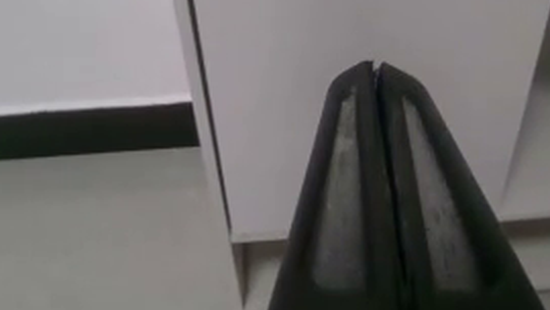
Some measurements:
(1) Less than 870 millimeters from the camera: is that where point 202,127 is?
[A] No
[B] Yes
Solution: [B]
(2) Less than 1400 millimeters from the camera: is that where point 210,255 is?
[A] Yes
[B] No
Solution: [A]
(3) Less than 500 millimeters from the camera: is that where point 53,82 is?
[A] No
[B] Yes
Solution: [A]
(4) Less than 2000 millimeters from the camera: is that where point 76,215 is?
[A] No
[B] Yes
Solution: [B]
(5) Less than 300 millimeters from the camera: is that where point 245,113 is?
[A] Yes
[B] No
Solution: [B]
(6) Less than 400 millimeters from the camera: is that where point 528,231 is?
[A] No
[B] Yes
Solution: [A]
